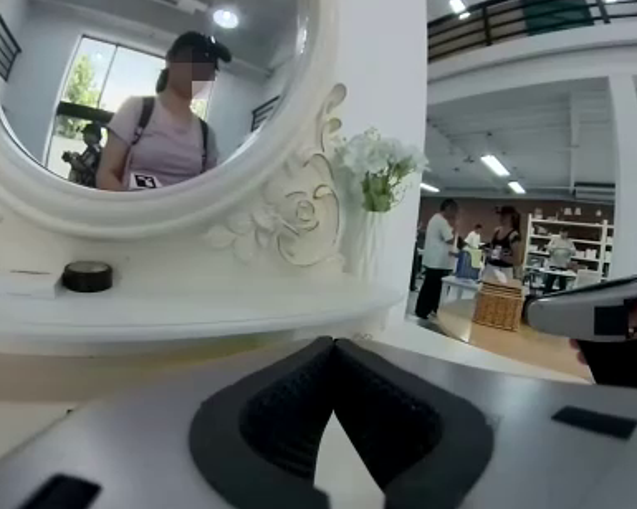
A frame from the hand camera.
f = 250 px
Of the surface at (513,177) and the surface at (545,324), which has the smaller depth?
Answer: surface at (545,324)
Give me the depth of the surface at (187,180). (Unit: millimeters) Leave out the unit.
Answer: 256
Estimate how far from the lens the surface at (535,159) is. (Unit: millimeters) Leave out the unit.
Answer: 3066
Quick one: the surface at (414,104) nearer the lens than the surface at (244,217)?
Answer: nope
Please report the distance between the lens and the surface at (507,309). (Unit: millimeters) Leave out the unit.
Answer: 562
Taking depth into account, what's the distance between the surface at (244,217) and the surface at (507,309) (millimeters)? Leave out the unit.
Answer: 669
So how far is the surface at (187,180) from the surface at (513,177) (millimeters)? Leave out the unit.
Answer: 5366
